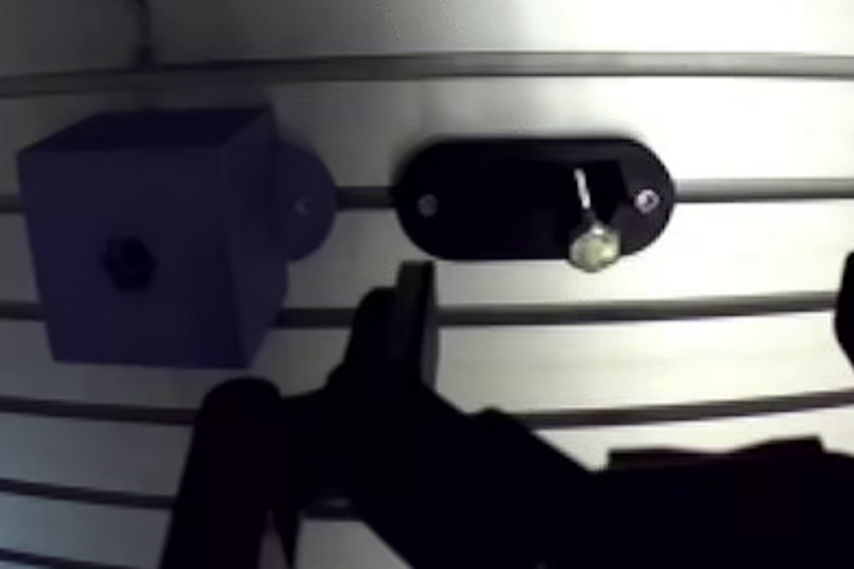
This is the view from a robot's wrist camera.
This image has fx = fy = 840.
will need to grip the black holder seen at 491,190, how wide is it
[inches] Around 1.7 inches.
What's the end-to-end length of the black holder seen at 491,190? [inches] Around 4.1 inches.
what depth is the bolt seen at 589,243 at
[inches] Around 10.6 inches.
